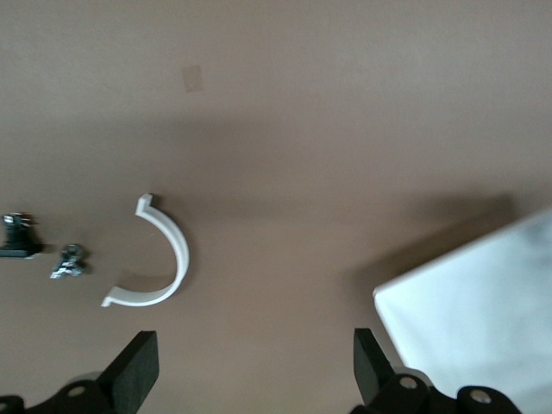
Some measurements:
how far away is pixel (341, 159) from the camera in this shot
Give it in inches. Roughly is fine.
17 inches.
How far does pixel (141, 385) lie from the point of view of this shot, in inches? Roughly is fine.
5 inches.
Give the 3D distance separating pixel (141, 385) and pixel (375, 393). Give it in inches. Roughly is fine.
4 inches.
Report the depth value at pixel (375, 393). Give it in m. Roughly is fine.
0.11 metres.
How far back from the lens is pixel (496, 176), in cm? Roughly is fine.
43 centimetres.
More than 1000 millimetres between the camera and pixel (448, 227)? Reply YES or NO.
NO.
